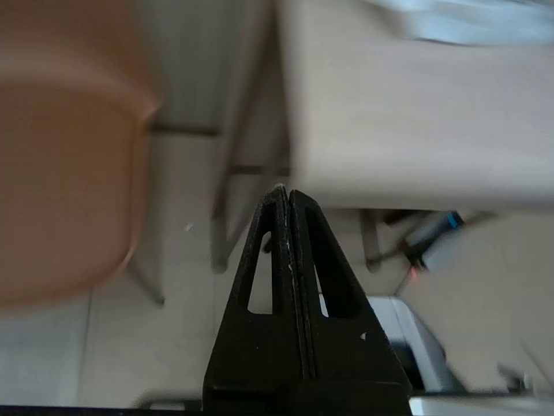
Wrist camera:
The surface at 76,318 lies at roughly 0.95 meters from the camera.
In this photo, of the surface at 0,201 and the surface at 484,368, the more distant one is the surface at 484,368.
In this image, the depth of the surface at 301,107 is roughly 0.33 meters.
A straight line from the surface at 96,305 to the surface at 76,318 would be 0.06 meters long.
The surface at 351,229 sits 1.18 meters from the camera.
